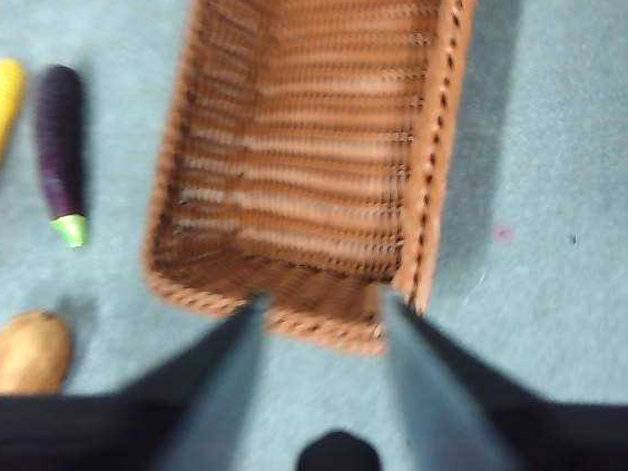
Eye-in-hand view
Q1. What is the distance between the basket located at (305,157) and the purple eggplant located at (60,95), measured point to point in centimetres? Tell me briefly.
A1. My estimate is 25.3 cm.

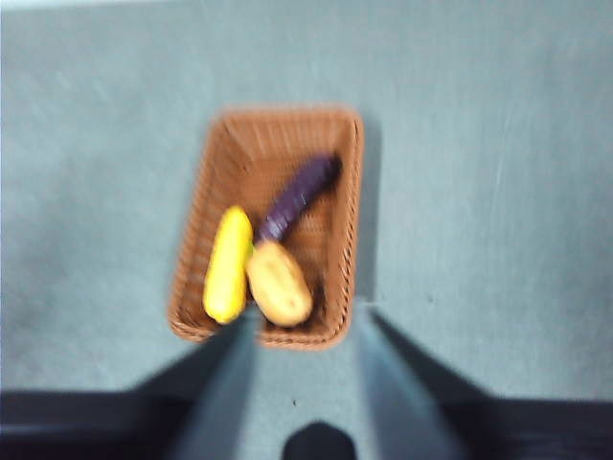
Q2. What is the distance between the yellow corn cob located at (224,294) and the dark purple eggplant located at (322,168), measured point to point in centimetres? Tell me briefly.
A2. My estimate is 18.5 cm.

